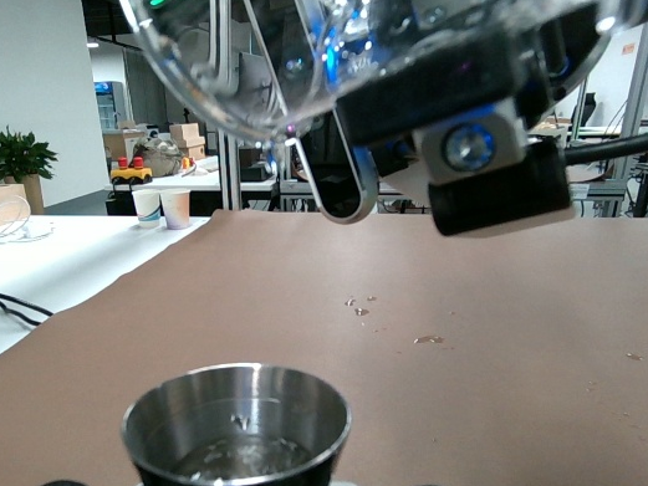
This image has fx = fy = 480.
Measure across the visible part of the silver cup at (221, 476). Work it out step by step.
Real span ≈ 4.0 cm
Opposite edges: (141, 476), (330, 476)
Span in pixels = 330 - 141 = 189 px
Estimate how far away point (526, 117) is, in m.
0.136
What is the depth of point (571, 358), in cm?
49.1
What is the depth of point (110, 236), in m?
1.088
